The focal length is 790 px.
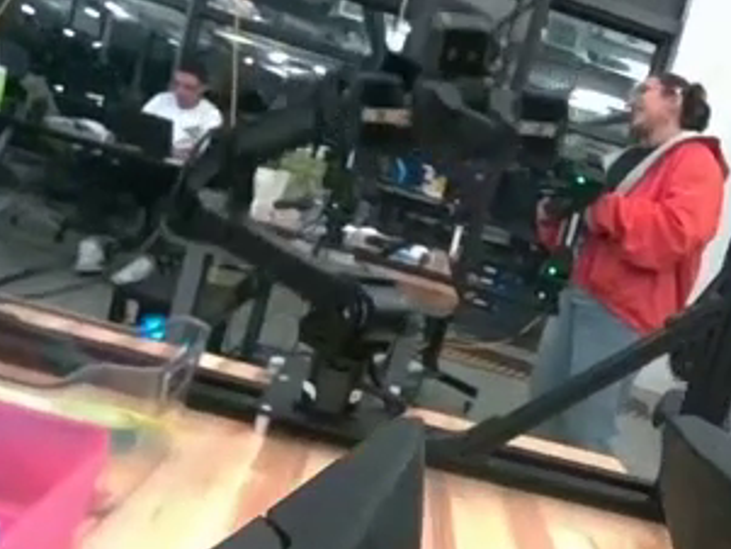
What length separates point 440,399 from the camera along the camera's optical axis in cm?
356.6

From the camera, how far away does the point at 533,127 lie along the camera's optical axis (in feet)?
2.136

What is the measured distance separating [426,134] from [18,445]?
0.353 m

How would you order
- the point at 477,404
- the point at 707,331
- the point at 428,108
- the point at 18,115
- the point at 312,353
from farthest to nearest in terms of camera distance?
the point at 18,115, the point at 477,404, the point at 312,353, the point at 707,331, the point at 428,108

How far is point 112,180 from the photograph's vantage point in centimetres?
445.2

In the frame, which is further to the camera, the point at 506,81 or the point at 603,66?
the point at 603,66

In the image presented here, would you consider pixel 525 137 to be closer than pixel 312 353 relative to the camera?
Yes

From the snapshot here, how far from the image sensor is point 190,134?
4.243 metres

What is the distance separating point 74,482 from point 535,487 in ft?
1.470

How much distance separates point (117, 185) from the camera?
4458mm

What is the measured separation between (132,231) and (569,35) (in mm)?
2698

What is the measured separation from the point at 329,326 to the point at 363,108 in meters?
0.223

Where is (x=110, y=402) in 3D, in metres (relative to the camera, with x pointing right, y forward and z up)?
(-0.207, 0.678, -0.106)

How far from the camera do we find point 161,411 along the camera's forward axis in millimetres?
695

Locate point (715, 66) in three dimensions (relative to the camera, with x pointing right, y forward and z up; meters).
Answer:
(1.938, 4.198, 1.157)

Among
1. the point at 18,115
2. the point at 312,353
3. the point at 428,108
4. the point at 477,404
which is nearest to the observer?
the point at 428,108

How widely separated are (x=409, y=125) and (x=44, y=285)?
12.041 feet

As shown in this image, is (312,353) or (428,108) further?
(312,353)

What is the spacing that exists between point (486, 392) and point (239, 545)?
3847 millimetres

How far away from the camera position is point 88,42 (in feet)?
14.897

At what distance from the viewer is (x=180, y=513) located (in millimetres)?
554

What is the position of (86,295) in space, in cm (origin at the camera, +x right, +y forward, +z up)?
(-130.8, 395.2, -10.6)

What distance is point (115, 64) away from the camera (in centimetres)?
455.5
